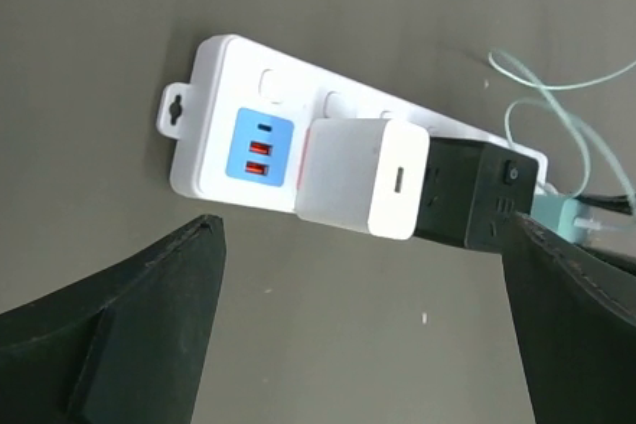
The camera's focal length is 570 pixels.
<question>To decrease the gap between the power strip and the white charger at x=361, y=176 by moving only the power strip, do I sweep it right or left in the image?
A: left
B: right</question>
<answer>B: right</answer>
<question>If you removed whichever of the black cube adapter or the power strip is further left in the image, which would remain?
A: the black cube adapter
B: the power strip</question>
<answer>A: the black cube adapter</answer>
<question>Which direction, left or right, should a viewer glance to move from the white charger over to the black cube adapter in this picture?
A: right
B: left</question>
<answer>A: right</answer>
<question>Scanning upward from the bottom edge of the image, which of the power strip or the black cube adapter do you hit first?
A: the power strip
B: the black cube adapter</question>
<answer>B: the black cube adapter</answer>
